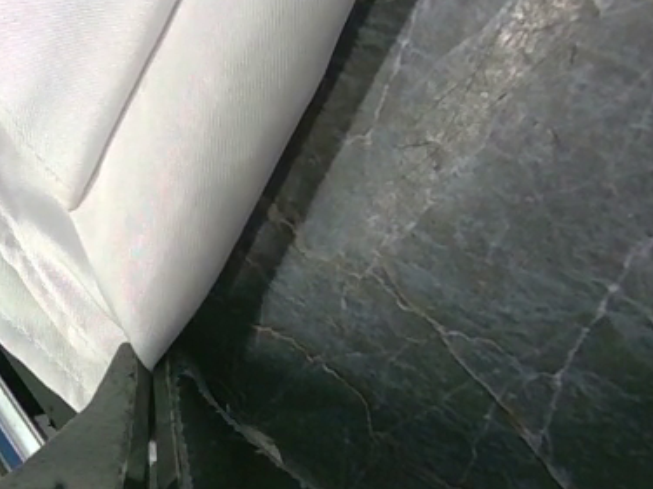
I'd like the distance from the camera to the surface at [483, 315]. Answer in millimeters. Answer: 110
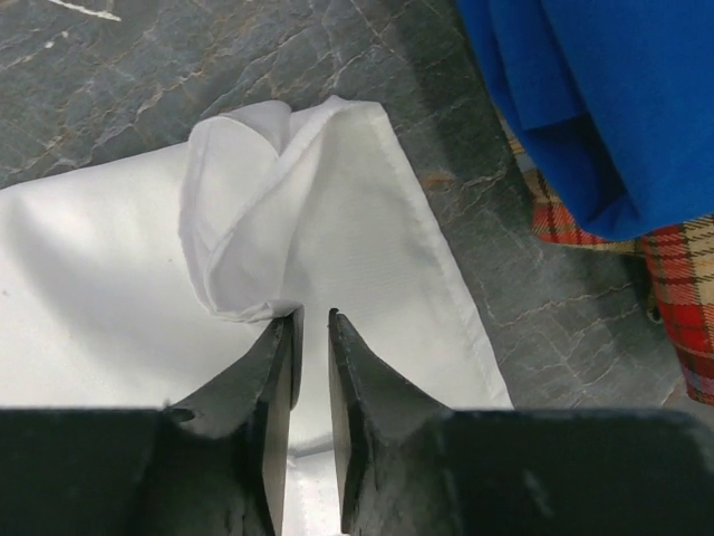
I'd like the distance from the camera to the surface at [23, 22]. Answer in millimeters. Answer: 170
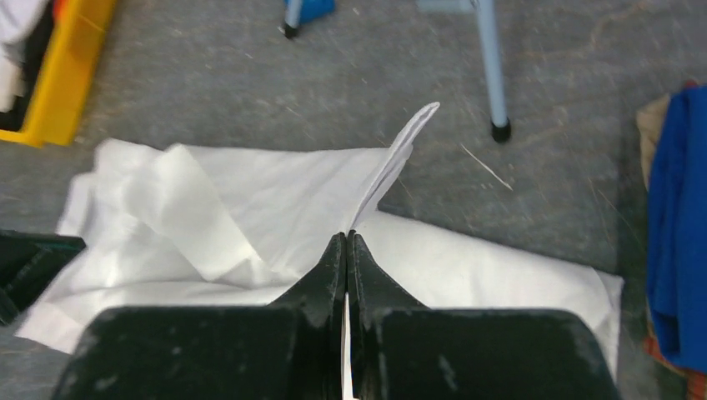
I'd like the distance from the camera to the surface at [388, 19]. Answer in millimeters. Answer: 438
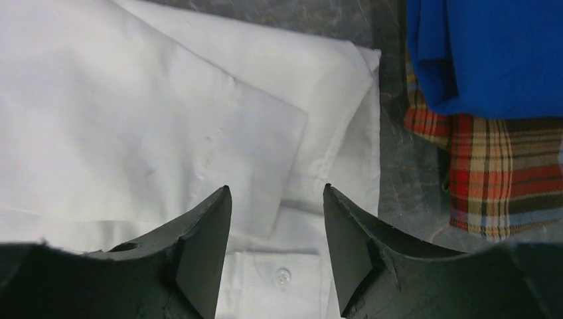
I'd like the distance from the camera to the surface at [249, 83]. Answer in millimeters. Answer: 196
